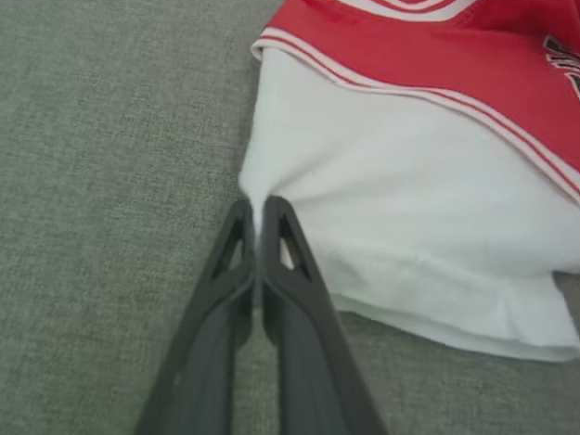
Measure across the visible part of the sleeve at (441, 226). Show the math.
Actual size: about 11.1 cm
Endpoints: (245, 154), (564, 272)
Size in the image = sqrt((564 - 245)^2 + (272 - 154)^2) = 340 px
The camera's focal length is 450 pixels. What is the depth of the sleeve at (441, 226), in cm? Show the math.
Depth = focal length * actual size / size in the image = 450 * 11.1 / 340 = 14.7 cm
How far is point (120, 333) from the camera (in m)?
0.116
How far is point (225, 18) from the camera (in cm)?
20.8
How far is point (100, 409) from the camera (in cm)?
10.5
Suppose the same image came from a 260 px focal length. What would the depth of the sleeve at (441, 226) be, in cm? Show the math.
Depth = focal length * actual size / size in the image = 260 * 11.1 / 340 = 8.5 cm
